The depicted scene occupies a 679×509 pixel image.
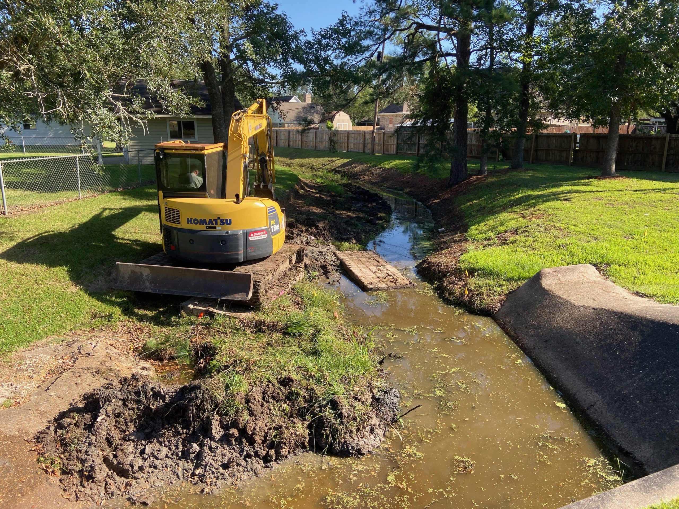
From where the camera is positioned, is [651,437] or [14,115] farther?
[14,115]

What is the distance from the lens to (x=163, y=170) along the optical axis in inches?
364

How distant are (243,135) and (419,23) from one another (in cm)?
1350

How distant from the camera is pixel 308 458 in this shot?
585 centimetres

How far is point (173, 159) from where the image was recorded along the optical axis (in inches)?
363

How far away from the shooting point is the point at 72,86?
883 centimetres

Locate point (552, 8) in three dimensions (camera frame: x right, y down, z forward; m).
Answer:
(8.07, -9.30, 18.52)

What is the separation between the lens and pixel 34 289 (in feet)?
28.6

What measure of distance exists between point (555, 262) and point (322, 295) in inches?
203

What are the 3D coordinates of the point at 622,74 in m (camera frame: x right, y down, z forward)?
(10.05, -6.39, 17.38)

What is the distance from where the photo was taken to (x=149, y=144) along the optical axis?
965 inches

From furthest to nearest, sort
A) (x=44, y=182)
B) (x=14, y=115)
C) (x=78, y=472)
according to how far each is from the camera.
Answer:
(x=44, y=182)
(x=14, y=115)
(x=78, y=472)

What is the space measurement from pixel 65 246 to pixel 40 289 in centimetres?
179

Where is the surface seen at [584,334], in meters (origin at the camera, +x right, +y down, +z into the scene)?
(3.96, 1.30, 7.91)

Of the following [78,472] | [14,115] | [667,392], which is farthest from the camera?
[14,115]

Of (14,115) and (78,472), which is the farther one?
(14,115)

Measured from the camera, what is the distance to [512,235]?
13.1 meters

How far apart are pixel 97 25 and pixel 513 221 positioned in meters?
11.2

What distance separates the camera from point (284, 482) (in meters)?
5.44

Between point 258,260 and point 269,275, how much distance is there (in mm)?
648

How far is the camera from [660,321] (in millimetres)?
7160

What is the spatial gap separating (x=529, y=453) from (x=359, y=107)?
35.9 m

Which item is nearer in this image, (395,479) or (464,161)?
(395,479)
